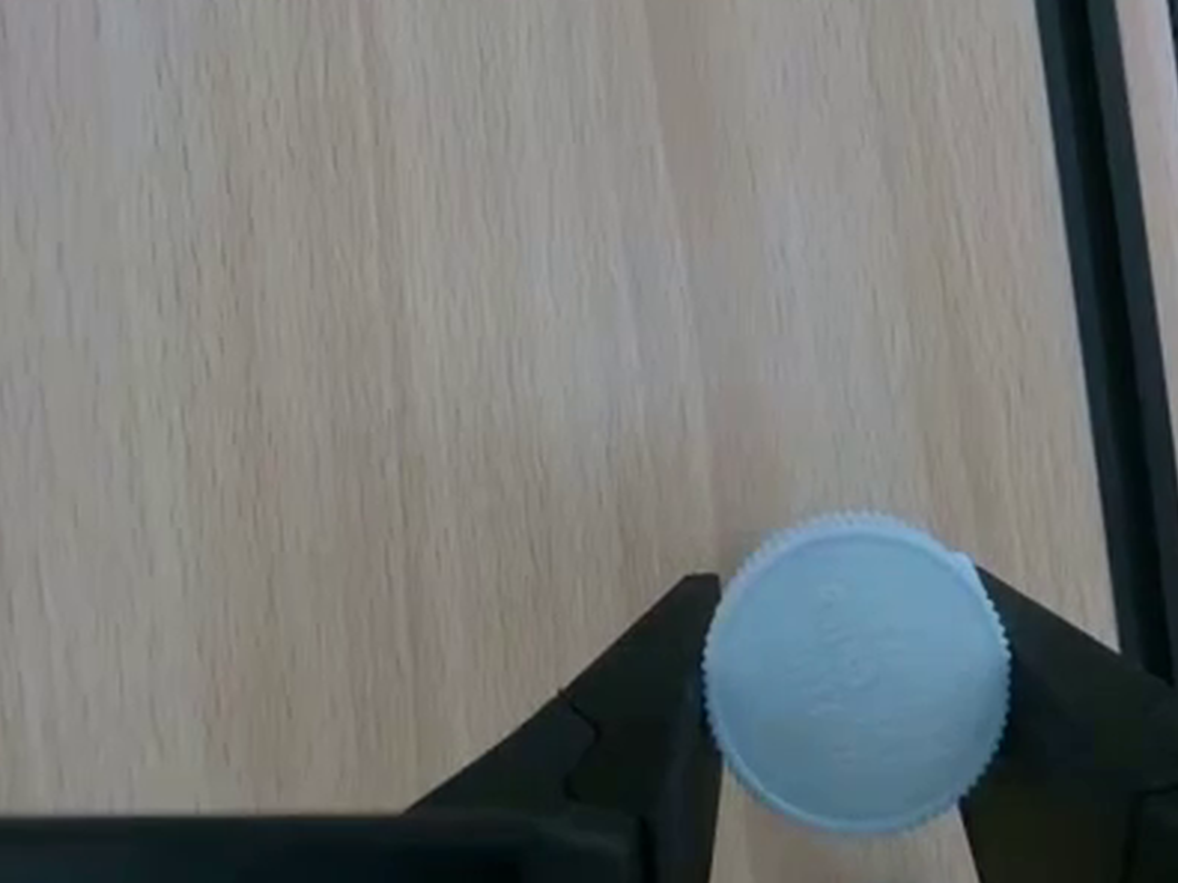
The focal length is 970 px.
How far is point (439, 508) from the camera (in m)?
0.142
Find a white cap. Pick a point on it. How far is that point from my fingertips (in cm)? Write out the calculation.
Where the fingertips would meet: at (817, 614), depth ≈ 10.9 cm
White cap: at (854, 639), depth ≈ 8.3 cm
Ahead = object depth - fingertip depth = 8.3 - 10.9 = -2.6 cm
Right of the fingertips ≈ 0.1 cm
Down from the fingertips ≈ -0.2 cm
Total distance = √(ahead² + right² + down²) = √((-2.6)² + 0.1² + (-0.2)²) = 2.6 cm
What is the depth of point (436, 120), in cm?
14.6
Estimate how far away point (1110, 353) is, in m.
0.187
